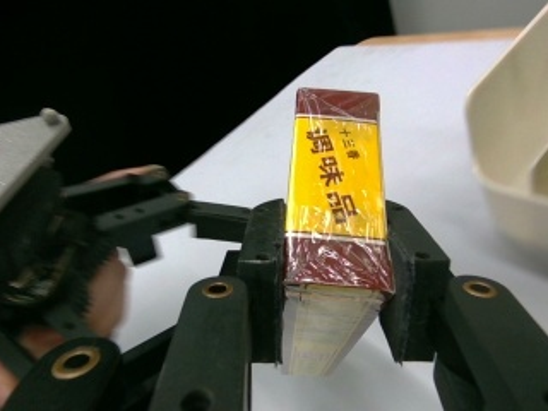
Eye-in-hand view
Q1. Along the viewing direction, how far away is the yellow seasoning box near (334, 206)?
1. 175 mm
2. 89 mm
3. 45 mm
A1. 2.

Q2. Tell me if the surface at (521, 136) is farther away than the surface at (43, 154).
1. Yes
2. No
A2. 1.

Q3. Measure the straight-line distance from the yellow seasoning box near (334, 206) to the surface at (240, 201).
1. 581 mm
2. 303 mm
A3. 2.

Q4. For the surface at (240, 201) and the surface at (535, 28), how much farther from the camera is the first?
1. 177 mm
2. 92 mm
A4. 1.

